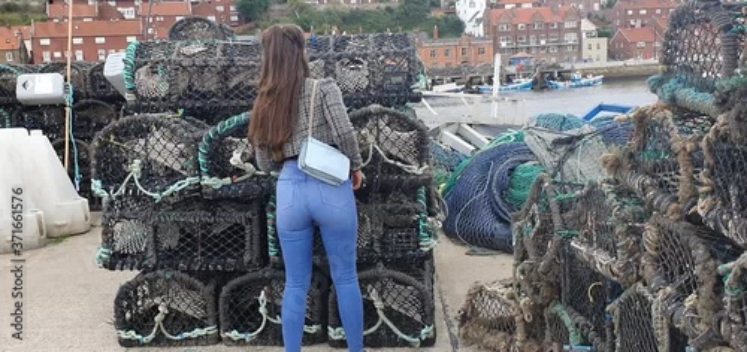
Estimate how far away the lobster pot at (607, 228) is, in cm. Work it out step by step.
Endpoints: (605, 183), (605, 277)
True size ≈ 30.6 cm
Size in the image = 277 - 183 = 94 px
Focal length ≈ 790 px
Distance = focal length * true size / size in the image = 790 * 30.6 / 94 = 257.2 cm
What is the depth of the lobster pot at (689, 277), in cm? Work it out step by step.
Endpoints: (654, 213), (708, 351)
True size ≈ 38.5 cm
Size in the image = sqrt((708 - 654)^2 + (351 - 213)^2) = 148 px
Distance = focal length * true size / size in the image = 790 * 38.5 / 148 = 205.5 cm
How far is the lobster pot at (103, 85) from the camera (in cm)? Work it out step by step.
Endpoints: (96, 62), (118, 102)
True size ≈ 37.2 cm
Size in the image = sqrt((118 - 96)^2 + (102 - 62)^2) = 46 px
Distance = focal length * true size / size in the image = 790 * 37.2 / 46 = 638.9 cm
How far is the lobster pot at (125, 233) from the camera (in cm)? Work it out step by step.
Endpoints: (125, 196), (125, 269)
True size ≈ 32.3 cm
Size in the image = 269 - 196 = 73 px
Distance = focal length * true size / size in the image = 790 * 32.3 / 73 = 349.5 cm
